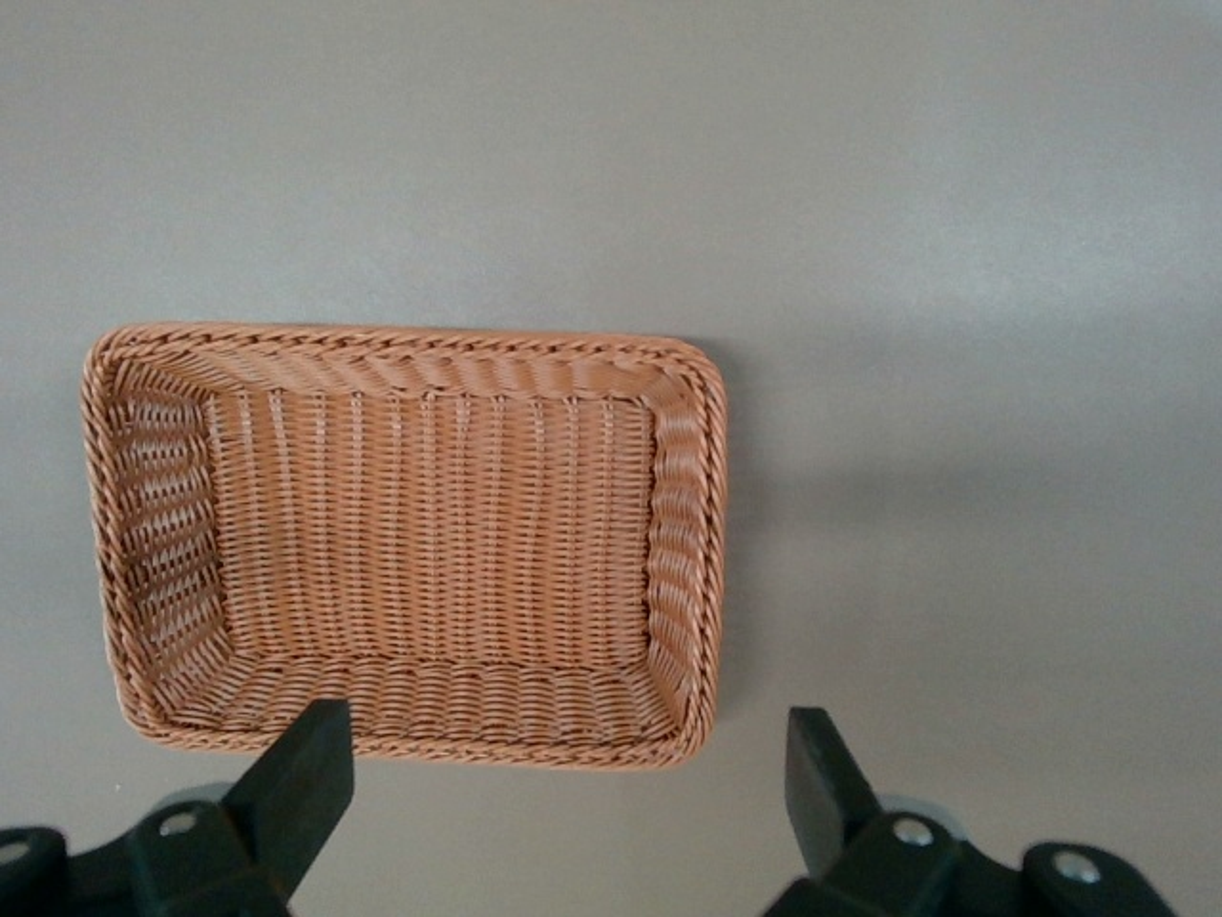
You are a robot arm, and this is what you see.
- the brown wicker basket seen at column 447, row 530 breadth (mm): 244
